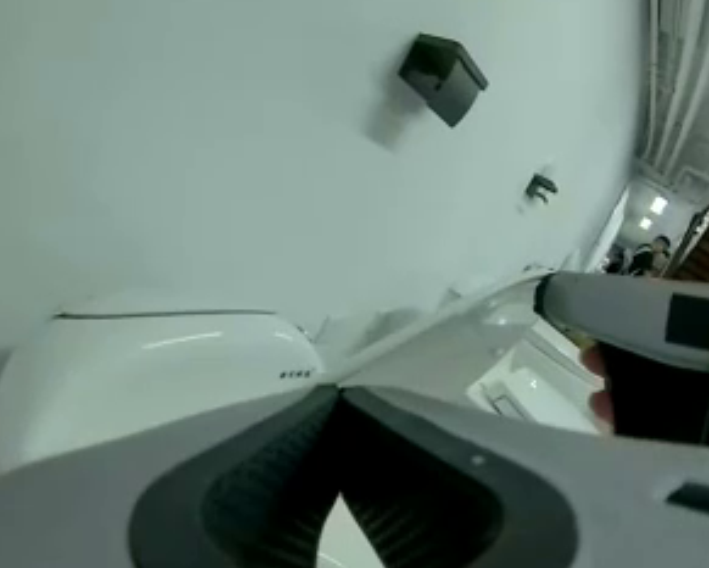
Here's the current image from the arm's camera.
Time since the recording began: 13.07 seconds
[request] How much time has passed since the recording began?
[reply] 13.07 seconds
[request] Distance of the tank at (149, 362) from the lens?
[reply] That's 29.6 centimetres.
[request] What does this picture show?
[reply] A gripper's view of what looks like a white toilet against a pale wall with dark fittings mounted on it.
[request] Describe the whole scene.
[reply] A gripper with dark, ridged fingers is in front of glossy white fixtures that look like a toilet, beside a pale wall. A dark boxy fitting and a small dark hook are fixed to the wall. At the right, part of a hand is visible, with a person and bright lights farther back.
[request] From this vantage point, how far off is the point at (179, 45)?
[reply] 37.5 centimetres, roughly.
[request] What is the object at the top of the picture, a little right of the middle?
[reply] A dark, box-shaped wall fitting
